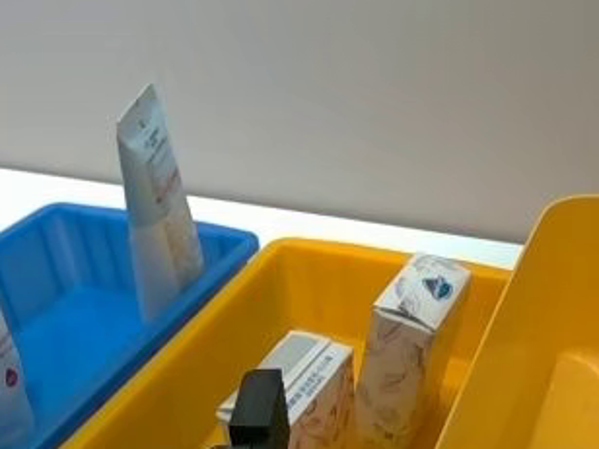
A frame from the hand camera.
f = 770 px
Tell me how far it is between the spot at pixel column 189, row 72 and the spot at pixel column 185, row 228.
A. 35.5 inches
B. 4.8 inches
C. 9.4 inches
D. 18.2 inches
C. 9.4 inches
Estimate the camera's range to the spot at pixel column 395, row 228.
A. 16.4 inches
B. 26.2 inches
B. 26.2 inches
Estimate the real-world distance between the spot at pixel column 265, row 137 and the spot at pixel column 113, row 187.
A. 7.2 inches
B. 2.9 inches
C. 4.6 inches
A. 7.2 inches
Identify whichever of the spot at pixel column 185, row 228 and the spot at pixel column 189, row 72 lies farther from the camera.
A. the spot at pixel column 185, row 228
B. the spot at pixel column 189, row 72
B. the spot at pixel column 189, row 72
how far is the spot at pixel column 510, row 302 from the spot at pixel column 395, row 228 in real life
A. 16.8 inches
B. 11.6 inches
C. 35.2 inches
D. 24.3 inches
B. 11.6 inches
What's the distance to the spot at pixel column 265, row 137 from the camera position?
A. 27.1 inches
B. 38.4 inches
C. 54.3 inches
A. 27.1 inches
